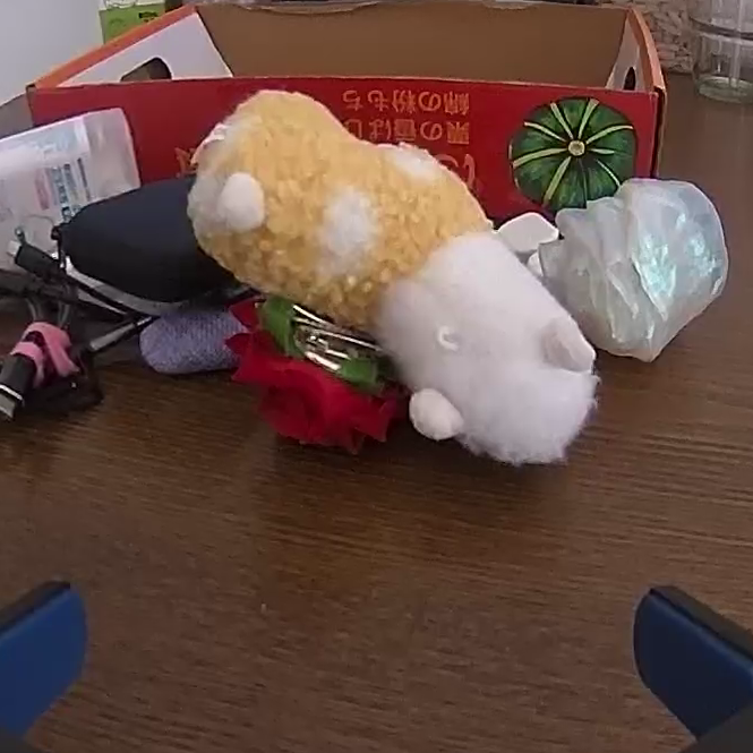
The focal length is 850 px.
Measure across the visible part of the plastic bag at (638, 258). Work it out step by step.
Actual size ≈ 5.5 cm
Opposite edges: (587, 206), (696, 317)
Size in the image = √((696 - 587)² + (317 - 206)²) = 156 px
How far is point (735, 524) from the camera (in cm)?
23.2
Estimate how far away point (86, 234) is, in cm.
29.2
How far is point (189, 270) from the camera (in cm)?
28.5
